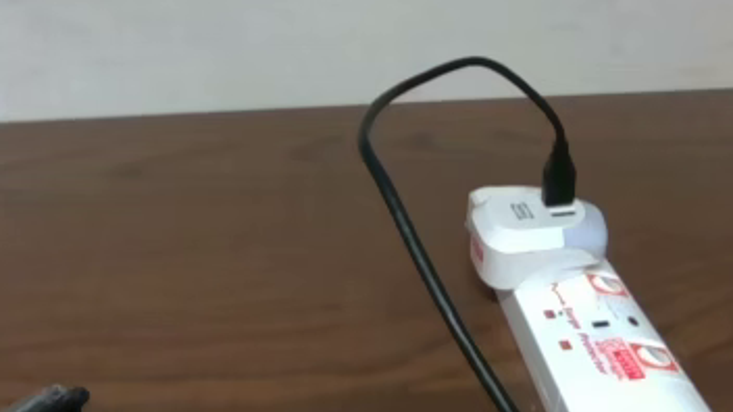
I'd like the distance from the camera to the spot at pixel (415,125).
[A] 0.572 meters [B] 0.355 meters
[A]

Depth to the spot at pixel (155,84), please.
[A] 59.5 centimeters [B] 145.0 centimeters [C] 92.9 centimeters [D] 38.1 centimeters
[A]

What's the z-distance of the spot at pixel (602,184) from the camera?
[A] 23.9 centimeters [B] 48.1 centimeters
[B]

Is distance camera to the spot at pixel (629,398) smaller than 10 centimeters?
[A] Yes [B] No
[B]

